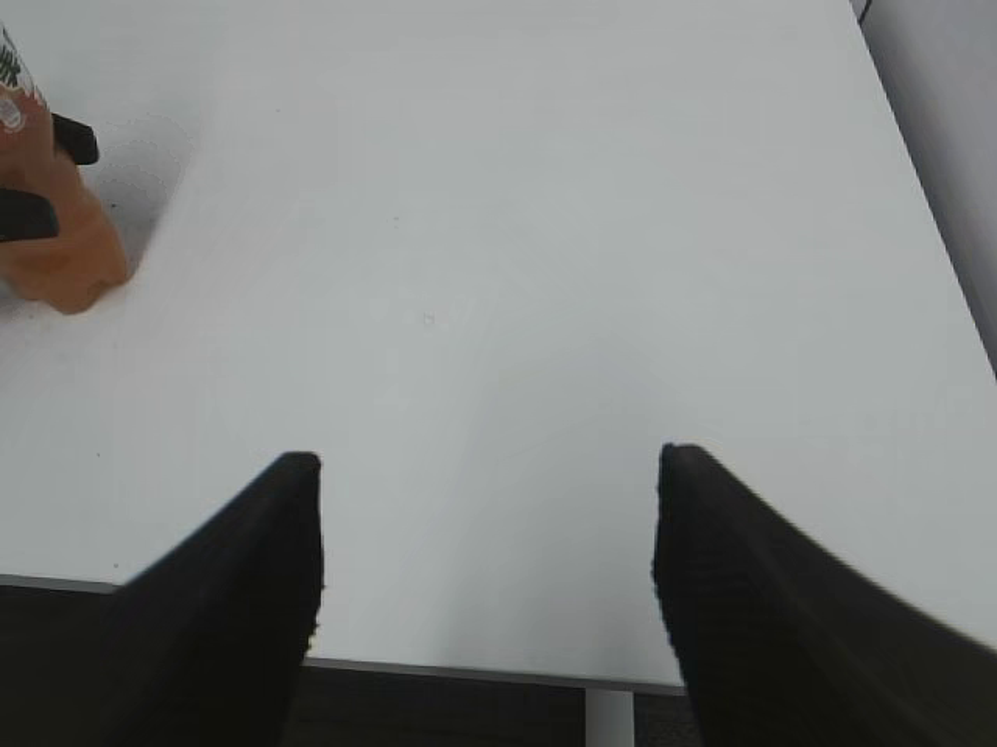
<question>Which way is the white leg from the gripper, left or right?</question>
<answer>right</answer>
<question>Still short of the white leg after the jaws advance 20 centimeters straight ahead?</question>
<answer>no</answer>
<question>What forward distance along the tool axis separates the fingertips from the bottle?</question>
<answer>28.4 centimeters along the approach axis.</answer>
<question>In which direction and by how much should the end effector translate sideways to align with the bottle?</question>
<answer>Best guess: 21.6 centimeters to the left.</answer>
